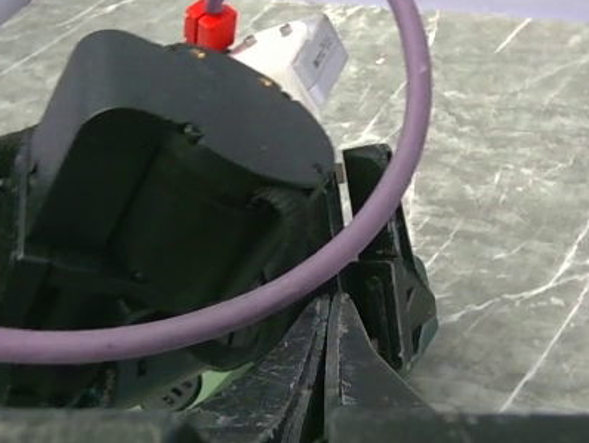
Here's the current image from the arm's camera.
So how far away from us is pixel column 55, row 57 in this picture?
691 millimetres.
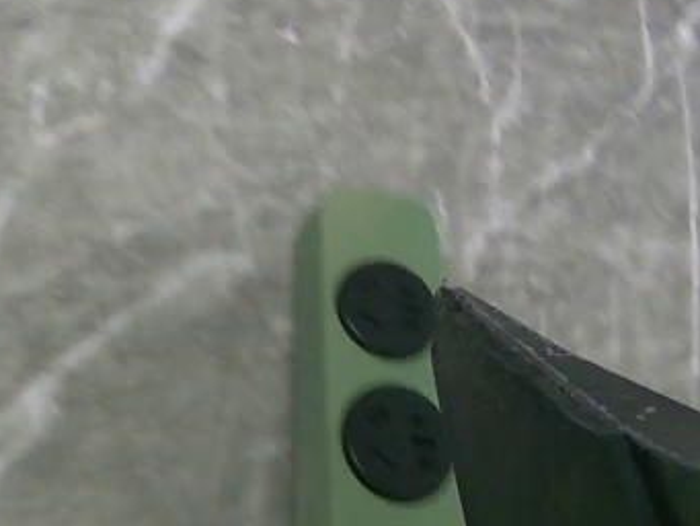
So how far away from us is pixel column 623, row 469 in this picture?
82 millimetres.
